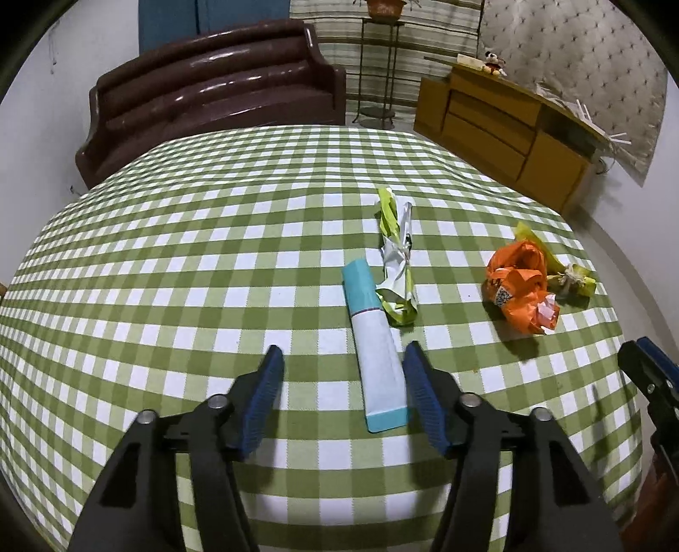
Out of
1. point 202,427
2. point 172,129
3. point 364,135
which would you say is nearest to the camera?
point 202,427

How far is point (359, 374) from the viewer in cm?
11.3

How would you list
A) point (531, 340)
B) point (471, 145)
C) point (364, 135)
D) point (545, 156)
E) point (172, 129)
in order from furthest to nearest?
point (471, 145)
point (172, 129)
point (545, 156)
point (364, 135)
point (531, 340)

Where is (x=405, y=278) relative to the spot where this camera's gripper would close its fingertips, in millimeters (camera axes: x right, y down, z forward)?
(32, -39, 1)

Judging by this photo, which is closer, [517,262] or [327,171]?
[517,262]

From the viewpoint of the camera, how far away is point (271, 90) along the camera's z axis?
1.287 meters

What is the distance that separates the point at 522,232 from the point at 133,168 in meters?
0.506

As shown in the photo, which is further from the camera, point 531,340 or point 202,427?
point 531,340

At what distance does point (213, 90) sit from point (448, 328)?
5.913ft

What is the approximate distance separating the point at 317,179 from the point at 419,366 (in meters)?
0.183

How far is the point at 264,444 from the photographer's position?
3.65 inches

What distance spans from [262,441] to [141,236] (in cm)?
18.7

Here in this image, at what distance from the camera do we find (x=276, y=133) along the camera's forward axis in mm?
310

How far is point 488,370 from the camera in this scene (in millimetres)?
112

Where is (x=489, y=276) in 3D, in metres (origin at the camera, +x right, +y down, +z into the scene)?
(0.084, -0.006, 0.134)

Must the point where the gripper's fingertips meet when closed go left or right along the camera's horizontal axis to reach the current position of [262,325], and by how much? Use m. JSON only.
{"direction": "left", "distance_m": 0.040}

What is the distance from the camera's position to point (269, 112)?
1.176 meters

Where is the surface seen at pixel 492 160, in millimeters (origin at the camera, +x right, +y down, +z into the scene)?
(831, -704, 1158)

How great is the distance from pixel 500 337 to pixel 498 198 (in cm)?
16.0

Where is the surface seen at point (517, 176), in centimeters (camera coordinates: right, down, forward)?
(91.6, -57.7, 105.9)

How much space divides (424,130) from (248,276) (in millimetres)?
1835

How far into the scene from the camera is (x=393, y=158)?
264mm

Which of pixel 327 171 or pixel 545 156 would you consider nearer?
pixel 327 171

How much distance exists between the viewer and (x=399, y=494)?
80 millimetres

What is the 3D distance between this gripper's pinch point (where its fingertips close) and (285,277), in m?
0.053

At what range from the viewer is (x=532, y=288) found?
4.53 inches

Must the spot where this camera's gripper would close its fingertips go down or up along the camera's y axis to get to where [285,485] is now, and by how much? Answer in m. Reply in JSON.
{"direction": "down", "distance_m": 0.047}
